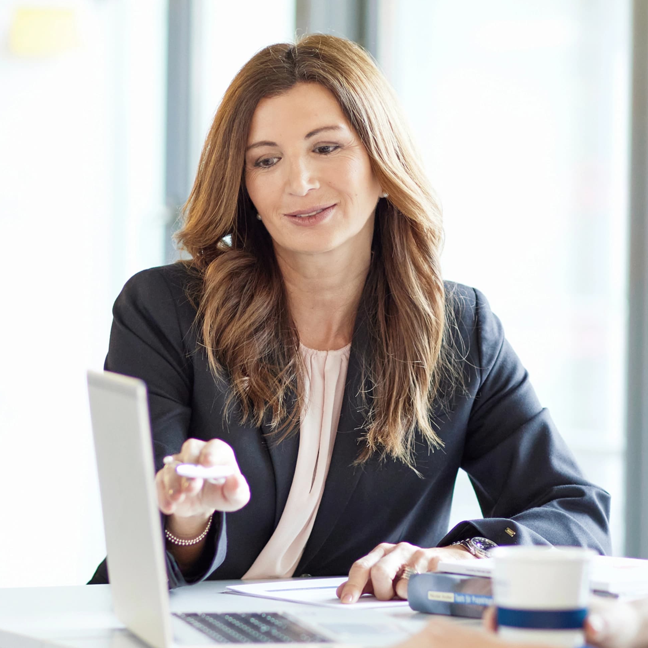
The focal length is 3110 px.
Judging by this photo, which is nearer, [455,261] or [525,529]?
[525,529]

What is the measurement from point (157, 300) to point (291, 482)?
12.3 inches

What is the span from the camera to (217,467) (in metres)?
3.13

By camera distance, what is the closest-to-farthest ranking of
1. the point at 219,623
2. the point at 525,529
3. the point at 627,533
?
the point at 219,623, the point at 525,529, the point at 627,533

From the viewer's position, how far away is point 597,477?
23.8ft

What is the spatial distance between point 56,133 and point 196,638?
486cm

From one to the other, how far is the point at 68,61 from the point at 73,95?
3.4 inches

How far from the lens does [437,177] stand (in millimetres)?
7689

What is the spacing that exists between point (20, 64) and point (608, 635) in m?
5.00

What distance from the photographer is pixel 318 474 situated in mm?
4169

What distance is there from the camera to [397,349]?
14.0 ft

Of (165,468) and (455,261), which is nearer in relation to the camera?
(165,468)

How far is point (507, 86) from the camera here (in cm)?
759

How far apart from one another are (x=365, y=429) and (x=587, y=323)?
10.6 feet

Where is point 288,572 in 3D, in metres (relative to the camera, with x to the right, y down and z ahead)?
(-0.05, 0.33, 4.11)

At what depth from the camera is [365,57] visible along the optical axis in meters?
4.41

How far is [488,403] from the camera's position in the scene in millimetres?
4324

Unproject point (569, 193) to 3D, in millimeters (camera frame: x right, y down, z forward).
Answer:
(583, -309, 7391)

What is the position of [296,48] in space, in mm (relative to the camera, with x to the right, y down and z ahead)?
(-39, -390, 4408)

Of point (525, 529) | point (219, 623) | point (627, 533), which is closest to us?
point (219, 623)

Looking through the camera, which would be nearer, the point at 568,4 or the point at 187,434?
the point at 187,434

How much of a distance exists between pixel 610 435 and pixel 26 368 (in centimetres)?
142

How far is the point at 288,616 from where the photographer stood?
3.15 metres
